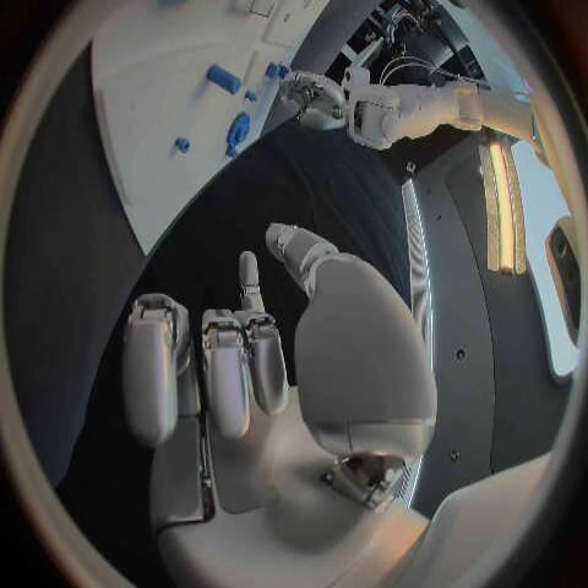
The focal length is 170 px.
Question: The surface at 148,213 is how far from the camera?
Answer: 6.6 in.

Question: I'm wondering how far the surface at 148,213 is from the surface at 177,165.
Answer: 2.6 in.

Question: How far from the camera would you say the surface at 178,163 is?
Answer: 6.7 in.

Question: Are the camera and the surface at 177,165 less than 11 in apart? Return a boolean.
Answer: True

